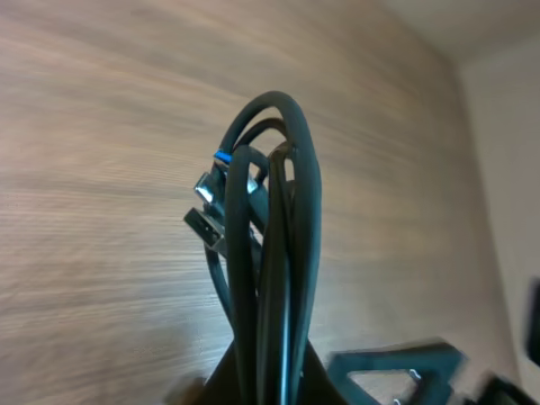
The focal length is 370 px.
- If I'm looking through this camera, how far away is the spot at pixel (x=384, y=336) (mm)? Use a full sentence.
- From the lens, the spot at pixel (x=384, y=336) is about 401 mm away.
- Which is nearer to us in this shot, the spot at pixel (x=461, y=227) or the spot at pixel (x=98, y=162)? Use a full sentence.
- Comparing how far the spot at pixel (x=461, y=227) and the spot at pixel (x=98, y=162) are from the camera, the nearer is the spot at pixel (x=98, y=162).
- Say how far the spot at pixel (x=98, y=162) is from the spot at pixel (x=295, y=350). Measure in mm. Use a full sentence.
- distance from the spot at pixel (x=98, y=162) to the spot at pixel (x=295, y=350) is roughly 206 mm
